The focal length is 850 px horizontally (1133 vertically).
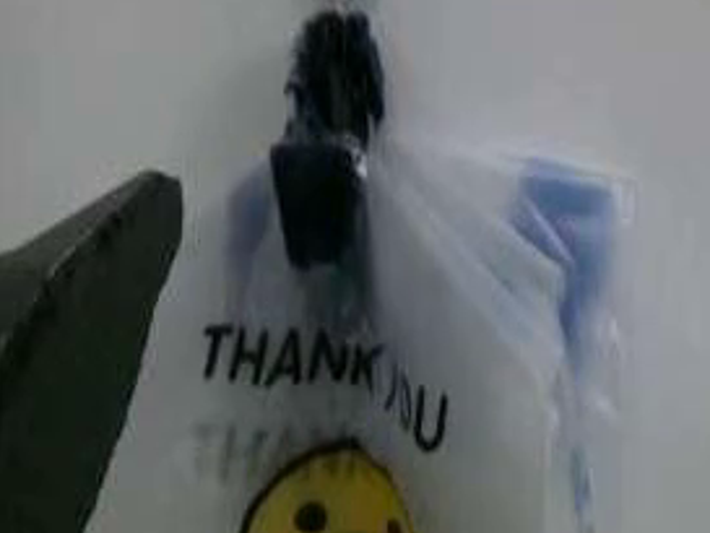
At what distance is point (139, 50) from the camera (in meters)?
0.505

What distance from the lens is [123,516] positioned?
48.8 cm

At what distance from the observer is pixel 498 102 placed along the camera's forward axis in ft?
1.377

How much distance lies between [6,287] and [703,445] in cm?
38.0

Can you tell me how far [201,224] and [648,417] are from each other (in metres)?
0.242

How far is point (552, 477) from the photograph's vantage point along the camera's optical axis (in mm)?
357

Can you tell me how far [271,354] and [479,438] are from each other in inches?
5.26

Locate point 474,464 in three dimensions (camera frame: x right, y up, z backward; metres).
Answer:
(0.055, -0.066, -0.379)

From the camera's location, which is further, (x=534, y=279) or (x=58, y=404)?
(x=534, y=279)

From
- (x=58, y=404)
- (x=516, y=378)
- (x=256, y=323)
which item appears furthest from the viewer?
(x=256, y=323)

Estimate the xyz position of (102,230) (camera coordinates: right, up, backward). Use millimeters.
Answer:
(-29, 3, -103)

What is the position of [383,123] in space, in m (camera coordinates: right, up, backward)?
(0.016, 0.057, -0.443)

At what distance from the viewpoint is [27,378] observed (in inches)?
3.43

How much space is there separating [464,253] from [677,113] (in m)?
0.114

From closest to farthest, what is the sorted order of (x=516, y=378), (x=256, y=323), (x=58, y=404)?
1. (x=58, y=404)
2. (x=516, y=378)
3. (x=256, y=323)

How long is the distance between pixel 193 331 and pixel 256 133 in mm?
88

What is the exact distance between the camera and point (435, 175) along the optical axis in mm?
423

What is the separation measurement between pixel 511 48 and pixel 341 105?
88mm

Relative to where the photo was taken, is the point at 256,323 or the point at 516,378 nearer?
the point at 516,378

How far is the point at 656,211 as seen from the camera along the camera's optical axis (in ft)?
1.297

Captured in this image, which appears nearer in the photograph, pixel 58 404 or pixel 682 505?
pixel 58 404

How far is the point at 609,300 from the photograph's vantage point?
1.333 ft

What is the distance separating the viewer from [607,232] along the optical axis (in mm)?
403
